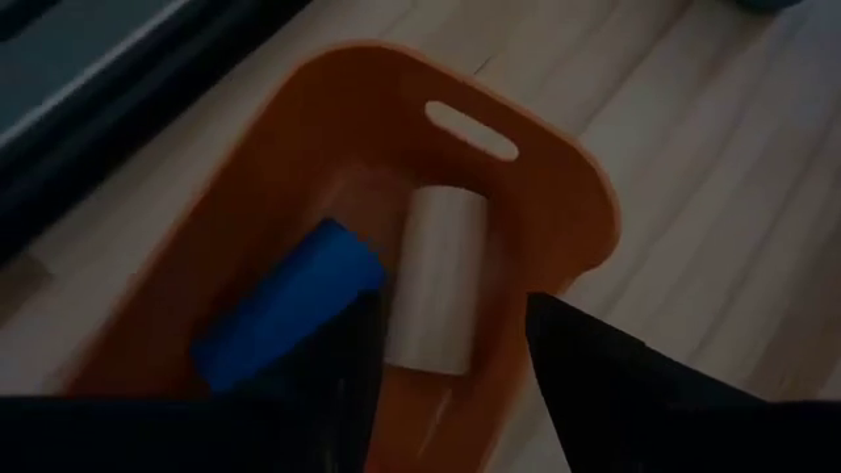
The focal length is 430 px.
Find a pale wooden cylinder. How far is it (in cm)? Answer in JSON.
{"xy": [436, 294], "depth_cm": 12.9}
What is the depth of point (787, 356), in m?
0.168
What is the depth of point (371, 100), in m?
0.130
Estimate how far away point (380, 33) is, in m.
0.179
